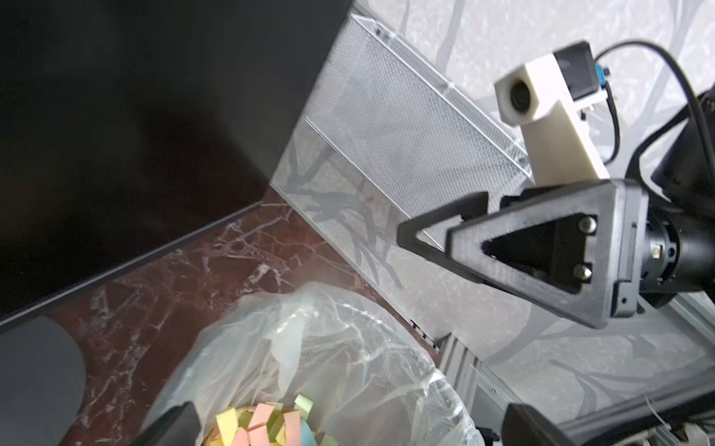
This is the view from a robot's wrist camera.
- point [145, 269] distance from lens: 0.481 metres.
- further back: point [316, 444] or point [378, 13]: Point [378, 13].
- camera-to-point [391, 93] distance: 0.621 metres.
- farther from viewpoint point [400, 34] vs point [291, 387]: Point [400, 34].
